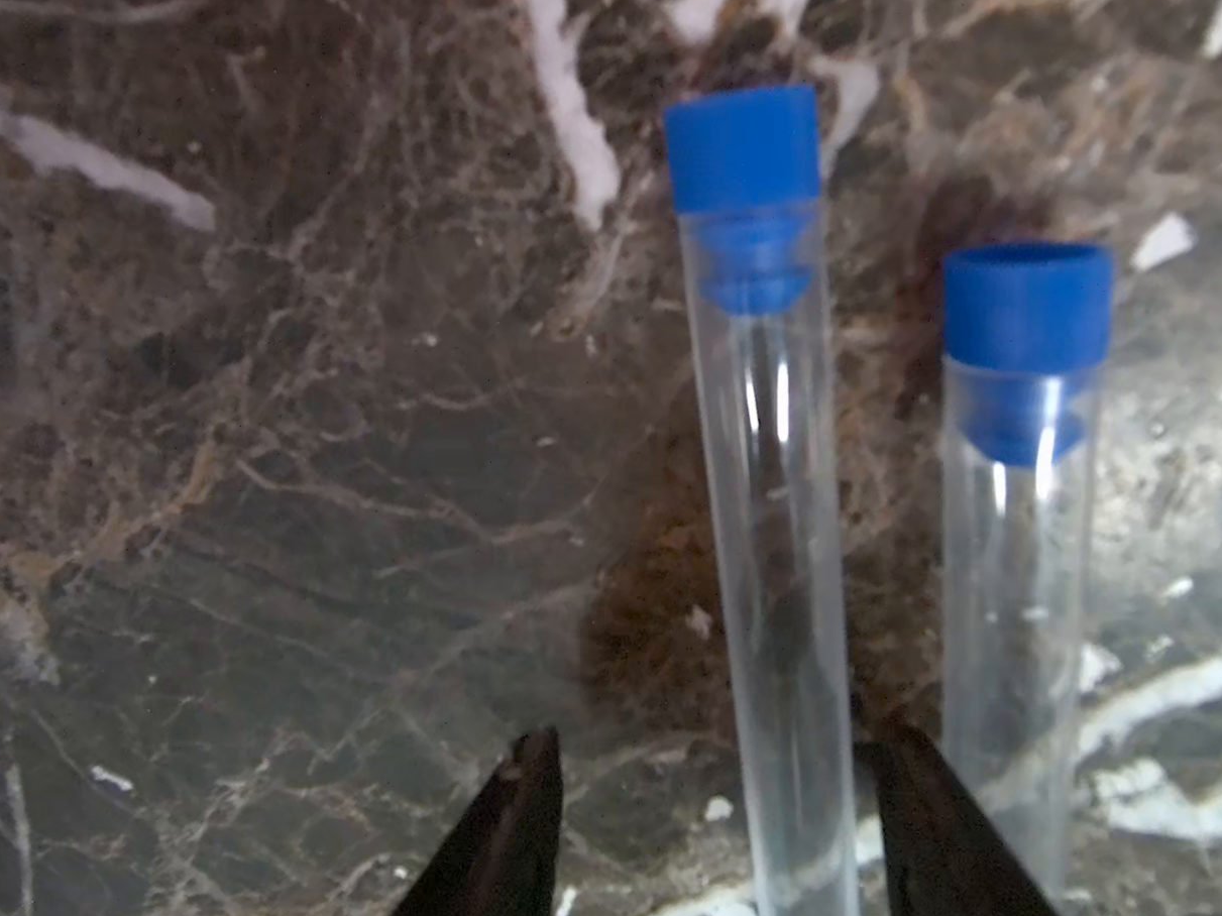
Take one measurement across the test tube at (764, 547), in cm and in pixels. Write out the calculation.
Physical span: about 1.6 cm
Opposite edges: (717, 553), (838, 540)
Apparent span = sqrt((838 - 717)^2 + (553 - 540)^2) = 122 px
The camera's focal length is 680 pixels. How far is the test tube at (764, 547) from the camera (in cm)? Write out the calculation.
Distance from the camera = focal length * physical span / apparent span = 680 * 1.6 / 122 = 8.9 cm
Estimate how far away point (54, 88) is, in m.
0.091
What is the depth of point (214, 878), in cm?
13.1
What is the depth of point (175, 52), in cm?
8.6
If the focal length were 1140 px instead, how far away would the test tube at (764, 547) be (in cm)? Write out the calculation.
Distance from the camera = focal length * physical span / apparent span = 1140 * 1.6 / 122 = 15.0 cm
